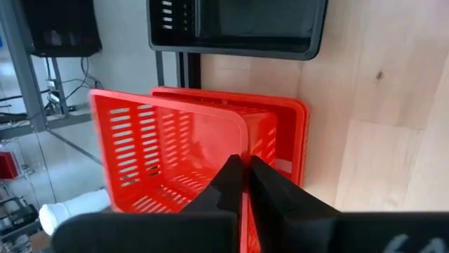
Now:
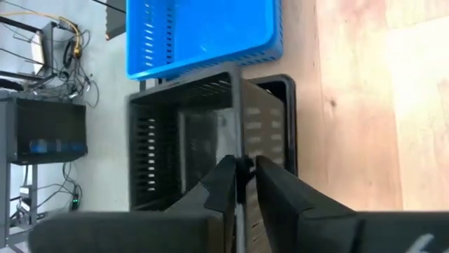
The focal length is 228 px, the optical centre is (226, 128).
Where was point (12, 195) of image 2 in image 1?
[41, 87]
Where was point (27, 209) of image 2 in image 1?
[57, 101]
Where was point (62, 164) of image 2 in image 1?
[80, 60]
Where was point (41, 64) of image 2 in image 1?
out of view
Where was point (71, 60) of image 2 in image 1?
out of view
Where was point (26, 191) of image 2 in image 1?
[52, 84]
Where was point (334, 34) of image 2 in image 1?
out of view
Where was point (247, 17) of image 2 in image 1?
out of view
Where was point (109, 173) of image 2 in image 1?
[125, 69]
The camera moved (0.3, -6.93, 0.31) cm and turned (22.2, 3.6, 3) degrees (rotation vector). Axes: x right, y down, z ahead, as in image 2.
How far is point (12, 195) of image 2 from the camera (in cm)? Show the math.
Same point in image 1: (41, 87)
Lens distortion: small
Without the rotation = (41, 87) rotated by (-22.2, -3.6, -3) degrees = (13, 188)
Parallax in y = 188 - 195 = -7 px, too small to triangulate
Depth: about 200.7 cm
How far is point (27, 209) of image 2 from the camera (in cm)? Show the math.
Same point in image 1: (57, 101)
Lens distortion: small
Without the rotation = (57, 101) rotated by (-22.2, -3.6, -3) degrees = (27, 202)
Parallax in y = 202 - 209 = -7 px, too small to triangulate
Depth: about 193.0 cm
